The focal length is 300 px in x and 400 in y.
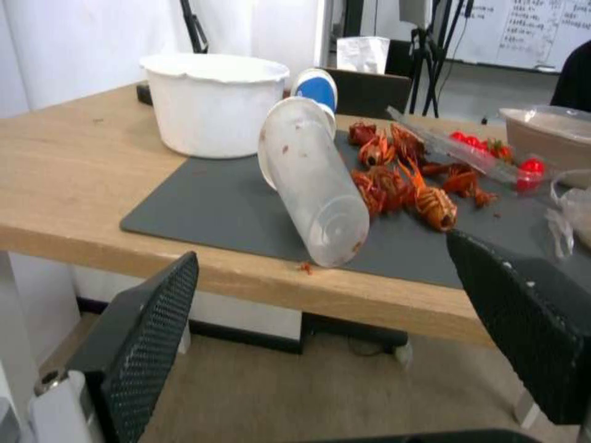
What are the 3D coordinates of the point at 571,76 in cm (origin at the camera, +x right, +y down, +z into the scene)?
(165.3, -66.8, 177.4)

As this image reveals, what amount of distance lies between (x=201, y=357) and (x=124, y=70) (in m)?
0.789

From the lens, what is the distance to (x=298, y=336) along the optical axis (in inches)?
46.49

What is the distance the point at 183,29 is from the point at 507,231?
2.767 feet

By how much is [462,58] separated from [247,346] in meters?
2.387

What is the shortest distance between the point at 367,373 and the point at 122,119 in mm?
1025

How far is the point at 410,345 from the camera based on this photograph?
1239 millimetres

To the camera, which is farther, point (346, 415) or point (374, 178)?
point (346, 415)

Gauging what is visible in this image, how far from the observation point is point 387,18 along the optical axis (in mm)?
2456

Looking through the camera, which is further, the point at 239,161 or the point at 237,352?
the point at 237,352

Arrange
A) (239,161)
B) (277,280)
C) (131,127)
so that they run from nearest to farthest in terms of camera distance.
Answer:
(277,280) < (239,161) < (131,127)

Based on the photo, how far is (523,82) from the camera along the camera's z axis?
2.579 meters

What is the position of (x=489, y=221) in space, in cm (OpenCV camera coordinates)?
(23.4, -0.3, 35.8)

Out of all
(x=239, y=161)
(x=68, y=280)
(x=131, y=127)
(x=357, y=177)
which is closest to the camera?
(x=357, y=177)

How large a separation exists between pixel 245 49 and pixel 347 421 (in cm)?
93.6

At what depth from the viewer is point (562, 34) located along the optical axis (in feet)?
7.432

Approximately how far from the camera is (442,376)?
1.175 metres

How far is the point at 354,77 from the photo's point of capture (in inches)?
27.85

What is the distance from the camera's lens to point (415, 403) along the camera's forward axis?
1.077 m

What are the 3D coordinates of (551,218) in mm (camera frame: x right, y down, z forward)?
(289, -6, 334)

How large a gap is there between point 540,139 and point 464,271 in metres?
0.506

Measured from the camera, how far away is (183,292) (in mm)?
103

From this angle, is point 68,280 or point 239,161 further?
point 68,280
